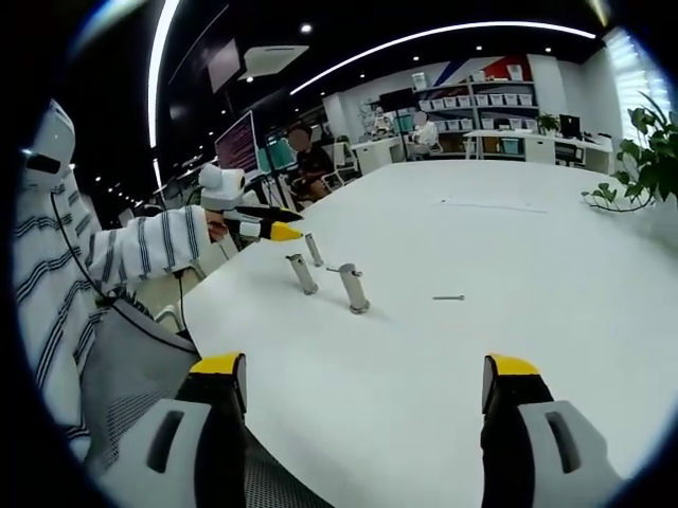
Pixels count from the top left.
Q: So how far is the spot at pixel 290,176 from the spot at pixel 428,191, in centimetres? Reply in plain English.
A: The estimated distance from the spot at pixel 428,191 to the spot at pixel 290,176 is 212.0 centimetres.
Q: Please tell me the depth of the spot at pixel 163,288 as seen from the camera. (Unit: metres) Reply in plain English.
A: The spot at pixel 163,288 appears at a camera distance of 2.711 metres.
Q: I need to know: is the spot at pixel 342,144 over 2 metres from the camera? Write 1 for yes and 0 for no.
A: 1
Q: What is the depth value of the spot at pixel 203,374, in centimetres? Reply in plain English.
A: The range from the camera to the spot at pixel 203,374 is 10.3 centimetres.
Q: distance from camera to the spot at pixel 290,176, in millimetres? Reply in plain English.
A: Along the camera's viewing axis, the spot at pixel 290,176 is 2368 millimetres out.
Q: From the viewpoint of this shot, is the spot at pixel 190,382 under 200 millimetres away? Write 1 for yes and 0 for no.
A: 1
